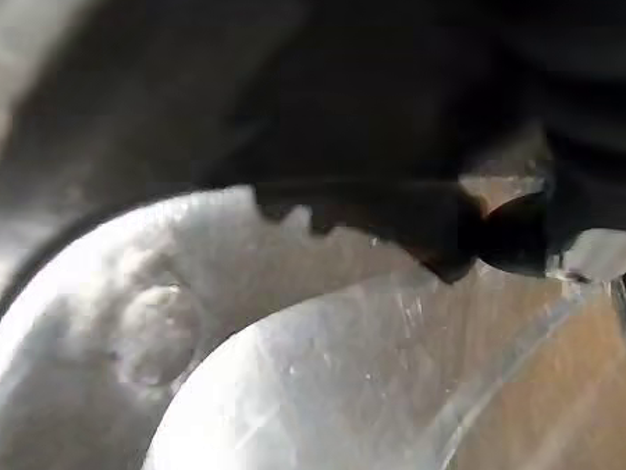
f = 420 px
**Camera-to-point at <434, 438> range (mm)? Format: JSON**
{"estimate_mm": 93}

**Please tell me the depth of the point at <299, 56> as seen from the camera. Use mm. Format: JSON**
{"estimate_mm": 72}

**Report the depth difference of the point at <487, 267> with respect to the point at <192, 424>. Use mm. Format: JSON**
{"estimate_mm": 33}

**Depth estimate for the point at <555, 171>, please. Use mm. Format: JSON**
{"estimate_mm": 68}

